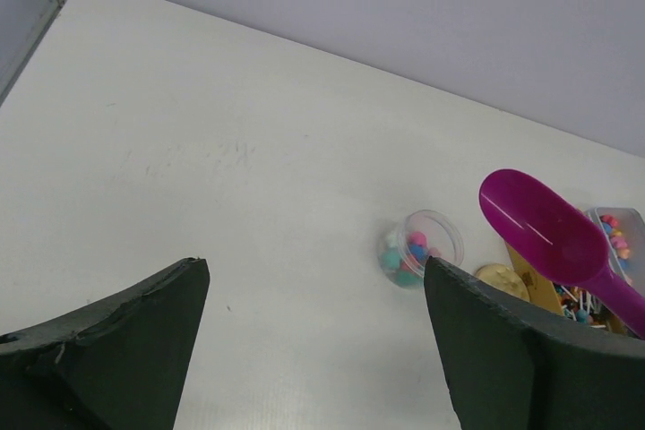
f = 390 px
The scoop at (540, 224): how far in front of the fingers, along the direction the hand points?
Answer: 13.1cm.
How far do the fingertips need to slide left or right to match up with the scoop?
Answer: Right 19.5cm.
